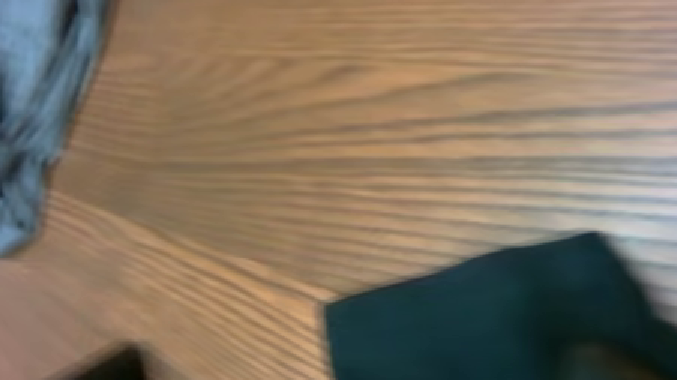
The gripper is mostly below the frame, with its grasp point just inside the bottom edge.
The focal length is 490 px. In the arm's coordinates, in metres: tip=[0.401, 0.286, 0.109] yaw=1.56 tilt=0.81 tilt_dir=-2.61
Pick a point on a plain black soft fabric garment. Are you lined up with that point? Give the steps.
Plain black soft fabric garment: at (458, 341)
Where the gripper would land if lowered straight down: (496, 341)
Offset right in the image ≈ -0.016 m
Offset up in the image ≈ -0.001 m
Image right, in the arm's axes = (cos(yaw), sin(yaw)) = (cos(1.56), sin(1.56)) = (0.011, 1.000)
Image up, in the arm's axes = (-sin(yaw), cos(yaw)) = (-1.000, 0.011)
Move = offset right × image right + offset up × image up = -0.016 × (0.011, 1.000) + (-0.001) × (-1.000, 0.011) = (0.001, -0.016) m
Target = tip + move = (0.401, 0.286) + (0.001, -0.016) = (0.402, 0.270) m
Length of the move = √(0.001² + (-0.016)²) = 0.016 m
Lined up (within 0.02 m)? 0.016 < 0.02, so yes
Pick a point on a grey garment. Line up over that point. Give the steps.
Grey garment: at (41, 14)
Where the gripper would land if lowered straight down: (496, 341)
Offset right in the image ≈ -0.340 m
Offset up in the image ≈ 0.236 m
Image right, in the arm's axes = (cos(yaw), sin(yaw)) = (cos(1.56), sin(1.56)) = (0.011, 1.000)
Image up, in the arm's axes = (-sin(yaw), cos(yaw)) = (-1.000, 0.011)
Move = offset right × image right + offset up × image up = -0.340 × (0.011, 1.000) + 0.236 × (-1.000, 0.011) = (-0.240, -0.337) m
Target = tip + move = (0.401, 0.286) + (-0.240, -0.337) = (0.161, -0.051) m
Length of the move = √((-0.240)² + (-0.337)²) = 0.414 m
Lined up before moving (within 0.02 m)? 0.414 ≥ 0.02, so no
